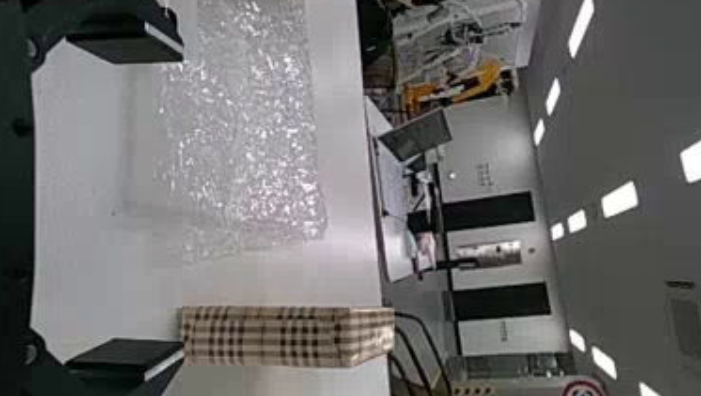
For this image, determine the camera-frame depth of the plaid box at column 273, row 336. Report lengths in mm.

Roughly 213mm.

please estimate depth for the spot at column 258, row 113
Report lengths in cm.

I'd estimate 32.8cm.

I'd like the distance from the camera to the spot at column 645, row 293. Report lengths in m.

4.422m from the camera.

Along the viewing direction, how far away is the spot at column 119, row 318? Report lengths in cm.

About 20.4cm.

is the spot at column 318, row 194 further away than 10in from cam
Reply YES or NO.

YES

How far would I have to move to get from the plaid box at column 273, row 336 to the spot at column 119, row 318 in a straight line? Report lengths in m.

Around 0.074m.

